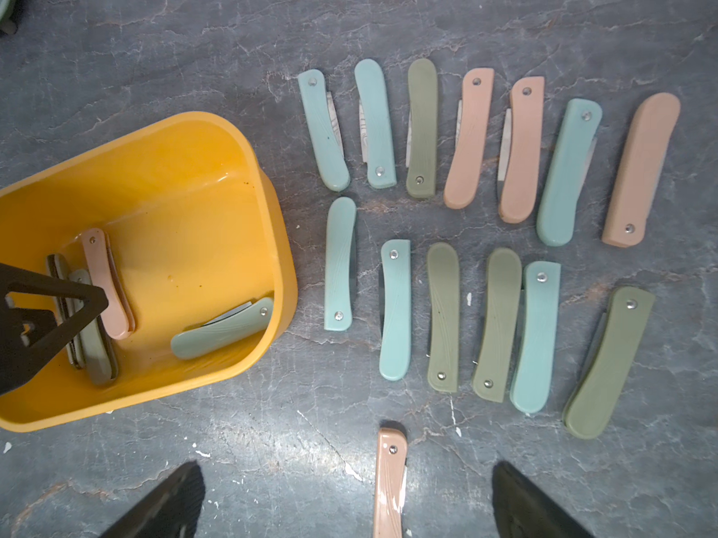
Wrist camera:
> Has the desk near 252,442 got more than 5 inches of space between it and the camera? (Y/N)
Y.
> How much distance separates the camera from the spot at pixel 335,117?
~9.9 inches.
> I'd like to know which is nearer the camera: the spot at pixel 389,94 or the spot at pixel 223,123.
The spot at pixel 223,123.
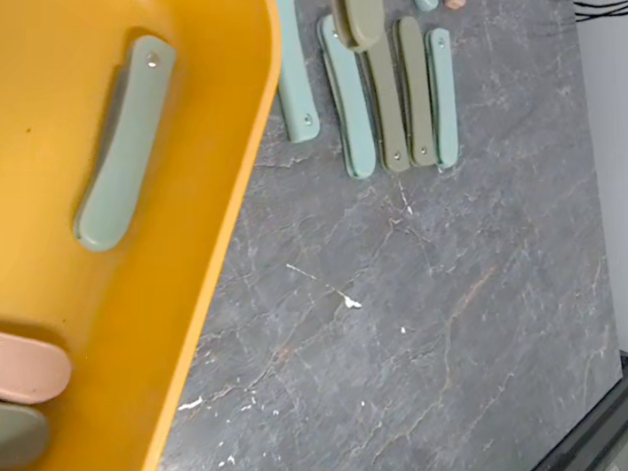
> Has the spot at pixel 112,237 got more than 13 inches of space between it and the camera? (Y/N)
N.
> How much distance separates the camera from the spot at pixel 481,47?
~19.4 inches.
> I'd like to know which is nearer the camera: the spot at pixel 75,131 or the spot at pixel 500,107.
The spot at pixel 75,131.
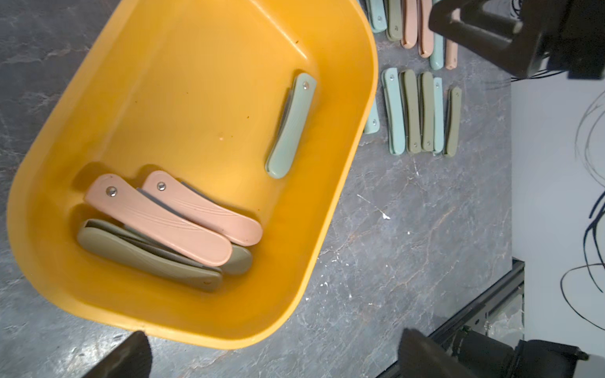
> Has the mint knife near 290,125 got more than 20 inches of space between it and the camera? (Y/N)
N.
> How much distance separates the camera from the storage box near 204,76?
~7.8 inches.
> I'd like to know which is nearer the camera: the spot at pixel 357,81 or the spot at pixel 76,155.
The spot at pixel 76,155.
